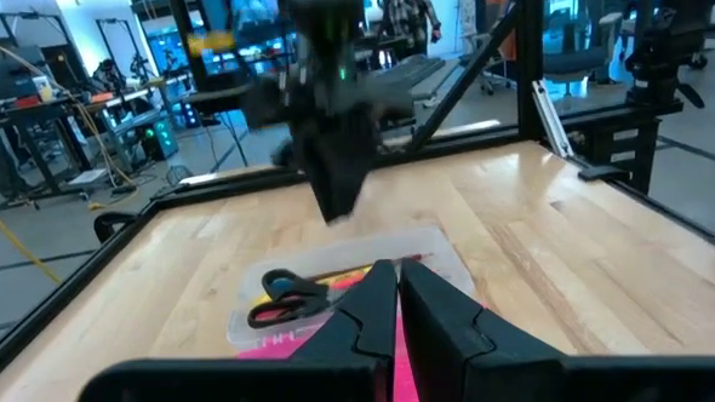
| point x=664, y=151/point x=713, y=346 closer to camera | point x=713, y=346 |
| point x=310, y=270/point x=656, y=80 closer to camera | point x=310, y=270 |
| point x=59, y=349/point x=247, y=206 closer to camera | point x=59, y=349 |
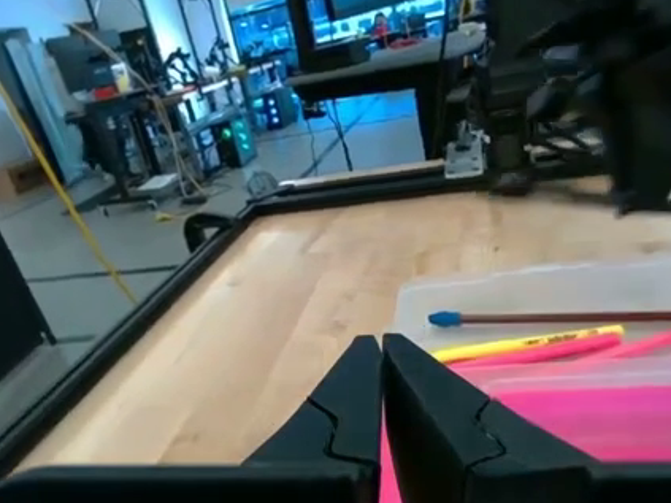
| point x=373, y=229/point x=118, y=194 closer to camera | point x=373, y=229 |
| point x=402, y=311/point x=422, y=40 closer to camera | point x=402, y=311 |
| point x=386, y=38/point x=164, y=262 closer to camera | point x=386, y=38 |
